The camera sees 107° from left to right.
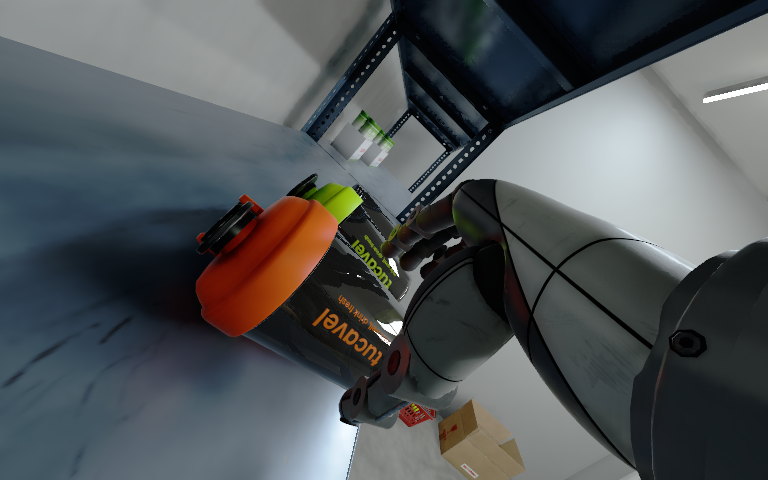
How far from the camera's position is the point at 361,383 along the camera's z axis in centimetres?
13.2

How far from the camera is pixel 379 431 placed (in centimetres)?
198.0

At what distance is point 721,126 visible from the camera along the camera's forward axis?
1762mm

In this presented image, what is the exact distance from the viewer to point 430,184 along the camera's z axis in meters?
0.829

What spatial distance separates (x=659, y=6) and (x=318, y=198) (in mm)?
350

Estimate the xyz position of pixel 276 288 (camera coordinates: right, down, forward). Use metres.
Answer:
(-0.052, 0.023, 0.137)

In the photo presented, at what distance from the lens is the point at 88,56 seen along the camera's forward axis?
0.335 m

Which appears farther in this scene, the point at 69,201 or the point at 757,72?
the point at 757,72

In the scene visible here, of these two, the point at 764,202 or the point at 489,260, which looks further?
the point at 764,202

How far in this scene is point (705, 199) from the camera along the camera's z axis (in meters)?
1.964

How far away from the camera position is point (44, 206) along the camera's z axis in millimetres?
152

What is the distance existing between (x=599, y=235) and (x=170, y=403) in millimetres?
177

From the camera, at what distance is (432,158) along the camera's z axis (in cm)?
210.1

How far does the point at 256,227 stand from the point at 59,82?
0.820 feet

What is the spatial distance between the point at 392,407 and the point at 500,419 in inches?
122.19

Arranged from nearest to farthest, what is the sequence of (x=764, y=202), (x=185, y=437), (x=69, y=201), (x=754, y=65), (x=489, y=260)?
1. (x=489, y=260)
2. (x=185, y=437)
3. (x=69, y=201)
4. (x=754, y=65)
5. (x=764, y=202)

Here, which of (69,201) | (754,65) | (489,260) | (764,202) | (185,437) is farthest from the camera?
(764,202)

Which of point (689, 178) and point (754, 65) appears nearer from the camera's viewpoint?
point (754, 65)

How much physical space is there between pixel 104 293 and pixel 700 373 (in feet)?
0.691

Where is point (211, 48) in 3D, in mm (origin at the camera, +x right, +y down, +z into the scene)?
(-277, -308, 457)

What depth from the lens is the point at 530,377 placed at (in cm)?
244.7

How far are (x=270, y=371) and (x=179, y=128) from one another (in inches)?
11.60

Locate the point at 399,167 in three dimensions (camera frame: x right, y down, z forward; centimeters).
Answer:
(11.7, -54.6, 214.3)
